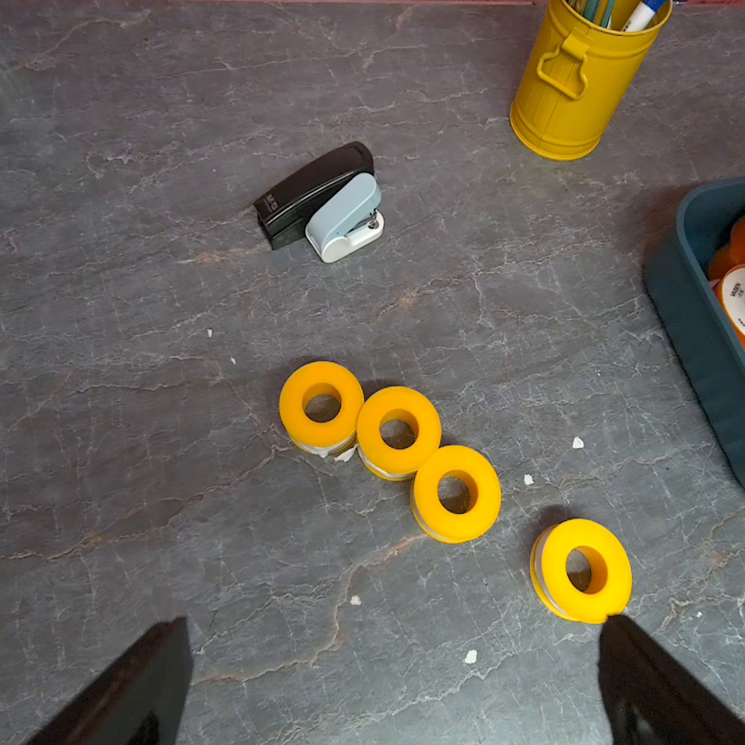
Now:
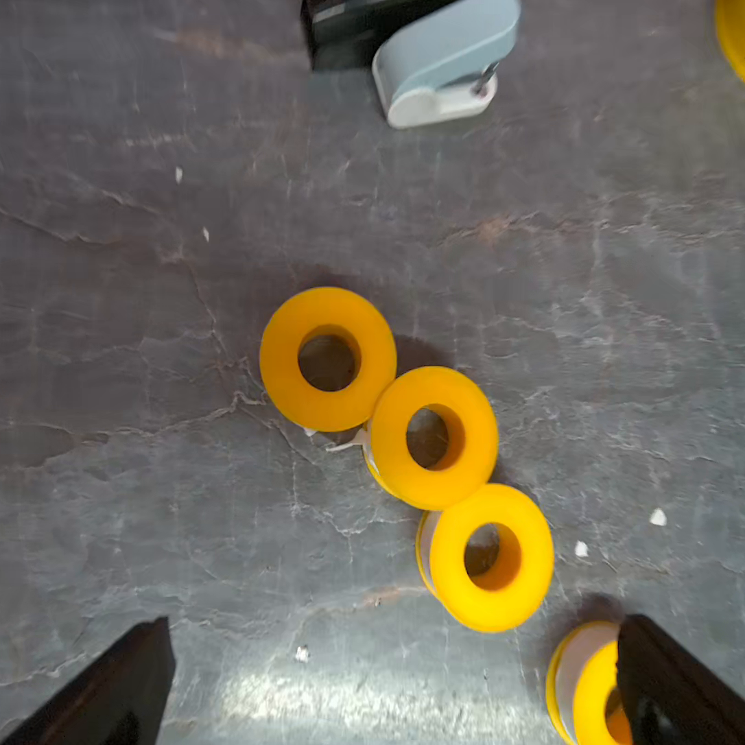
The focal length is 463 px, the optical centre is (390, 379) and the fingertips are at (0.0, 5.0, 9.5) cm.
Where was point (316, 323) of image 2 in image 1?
[309, 385]
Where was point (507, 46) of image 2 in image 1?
[377, 199]
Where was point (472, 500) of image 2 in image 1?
[433, 459]
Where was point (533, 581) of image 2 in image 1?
[489, 498]
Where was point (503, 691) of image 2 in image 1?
[502, 590]
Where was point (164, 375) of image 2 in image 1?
[227, 449]
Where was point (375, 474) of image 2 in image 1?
[369, 465]
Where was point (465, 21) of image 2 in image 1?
[348, 196]
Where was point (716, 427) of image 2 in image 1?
[600, 371]
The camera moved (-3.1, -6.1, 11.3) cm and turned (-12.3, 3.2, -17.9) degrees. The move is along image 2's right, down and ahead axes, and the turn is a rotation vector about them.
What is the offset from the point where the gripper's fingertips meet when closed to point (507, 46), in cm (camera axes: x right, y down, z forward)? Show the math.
Match in image 1: (377, 199)
Lens distortion: small, but non-square pixels can throw off triangulation
Depth ≈ 21.0 cm
Right of the camera ≈ 5.3 cm
Down from the camera ≈ -14.1 cm
Offset = (right, down, depth) − fingertips = (5.3, -14.1, 21.0) − (0.0, 5.0, 9.5) = (5.3, -19.1, 11.5) cm
Between the fingers? no
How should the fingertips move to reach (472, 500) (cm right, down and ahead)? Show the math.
Match in image 1: (433, 459)
Lens distortion: small
Corrected for the turn = (433, 459) rotated by (12.3, -3.2, 17.9) degrees = (396, 365)
Parallax in y = 365 − 500 = -135 px
Pixels from centre = 365 − 379 = -14 px
Depth = (focal length × move down − pixels from centre × move ahead) / parallax = (463 × (-6.1) − (-14) × 11.3) / (-135) = (-2824.3 − (-158.2)) / (-135) = -2666.1 / (-135) = 19.7 cm
Right of the camera ≈ 3.5 cm
Down from the camera ≈ 4.8 cm
Offset = (right, down, depth) − fingertips = (3.5, 4.8, 19.7) − (0.0, 5.0, 9.5) = (3.5, -0.2, 10.2) cm
Between the fingers? no
